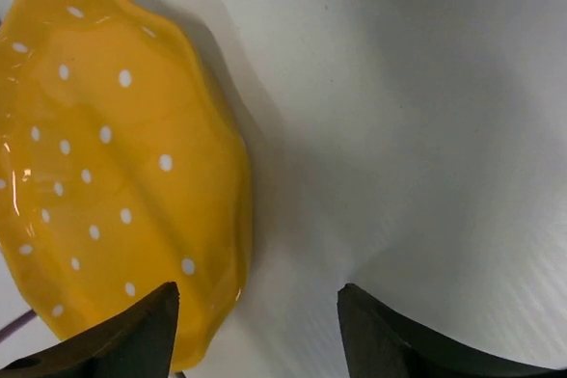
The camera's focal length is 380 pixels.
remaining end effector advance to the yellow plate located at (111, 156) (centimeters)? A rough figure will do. I'd say 7 centimeters.
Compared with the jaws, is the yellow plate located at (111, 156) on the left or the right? Easy: left.
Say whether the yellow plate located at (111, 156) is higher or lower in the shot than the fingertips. In the shot, the yellow plate located at (111, 156) appears higher than the fingertips.
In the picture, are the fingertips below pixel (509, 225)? Yes.
